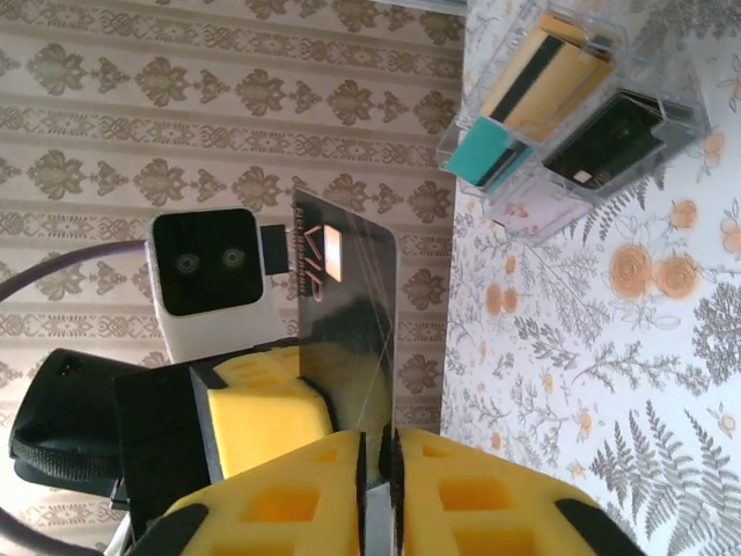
Prompt: Distance-wise, which is closer to the fingertips: the dark green card at x=614, y=139 or the teal card at x=481, y=156?
Response: the dark green card

Prompt: Please tell me the depth of the grey glossy credit card at x=347, y=301 as seen from the camera.
Response: around 3.9 in

Prompt: In the tool frame, where vertically is the grey glossy credit card at x=347, y=301 compared with the gripper's line of pointing?
Response: 1.0 in up

